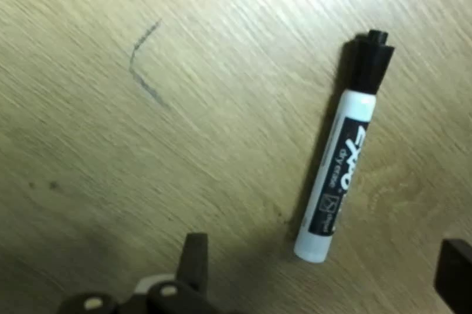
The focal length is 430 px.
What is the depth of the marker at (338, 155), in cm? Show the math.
Physical size ~ 12.4 cm
Edge pixels: (306, 260), (378, 30)
Size in pixels = sqrt((378 - 306)**2 + (260 - 30)**2) = 241 px
Depth = focal length * physical size / size in pixels = 430 * 12.4 / 241 = 22.1 cm
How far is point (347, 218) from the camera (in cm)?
25.6
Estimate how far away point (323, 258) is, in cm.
24.6
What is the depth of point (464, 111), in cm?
23.8
